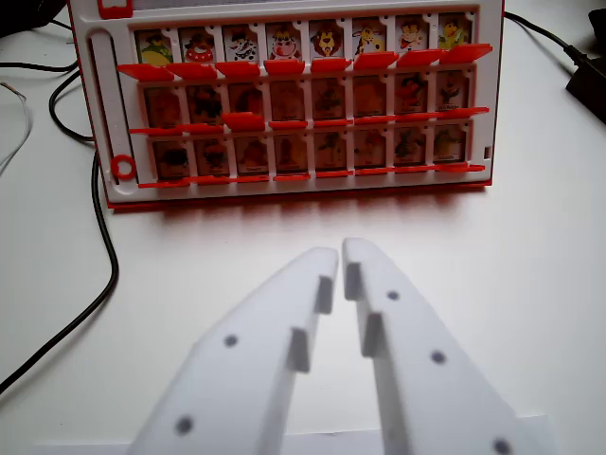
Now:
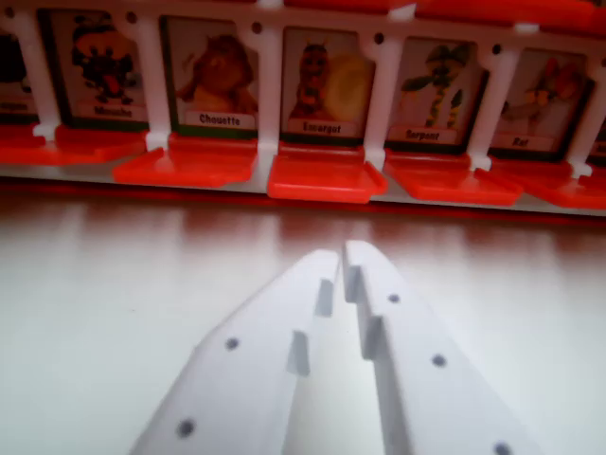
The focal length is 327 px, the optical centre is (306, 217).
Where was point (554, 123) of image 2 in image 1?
[378, 153]
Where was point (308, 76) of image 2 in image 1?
[284, 149]
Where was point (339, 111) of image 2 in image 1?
[297, 159]
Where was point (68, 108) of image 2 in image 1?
[200, 172]
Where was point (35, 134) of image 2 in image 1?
[190, 181]
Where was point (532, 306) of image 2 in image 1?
[388, 224]
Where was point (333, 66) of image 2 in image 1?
[292, 145]
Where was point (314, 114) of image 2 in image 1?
[288, 162]
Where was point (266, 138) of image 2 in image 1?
[272, 172]
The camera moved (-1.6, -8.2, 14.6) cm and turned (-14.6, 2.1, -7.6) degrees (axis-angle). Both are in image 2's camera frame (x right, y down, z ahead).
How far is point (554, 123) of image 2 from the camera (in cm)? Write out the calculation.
In image 1: (378, 153)
Lens distortion: small
Without the rotation = (378, 153) rotated by (14.6, -2.1, 7.6) degrees = (385, 72)
Disparity in x = 385 − 554 = -169 px
Pixels from centre = 385 − 306 = 79 px
Depth = (focal length × move right − pixels from centre × move ahead) ÷ disparity = (327 × (-1.6) − 79 × 14.6) ÷ (-169) = (-523.2 − 1153.4) ÷ (-169) = -1676.6 ÷ (-169) = 9.9 cm
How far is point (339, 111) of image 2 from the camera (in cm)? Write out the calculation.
In image 1: (297, 159)
Lens distortion: small
Without the rotation = (297, 159) rotated by (14.6, -2.1, 7.6) degrees = (298, 65)
Disparity in y = 65 − 111 = -46 px
Pixels from centre = 65 − 217 = -152 px
Depth = (focal length × move down − pixels from centre × move ahead) ÷ disparity = (327 × (-8.2) − (-152) × 14.6) ÷ (-46) = (-2681.4 − (-2219.2)) ÷ (-46) = -462.2 ÷ (-46) = 10.0 cm
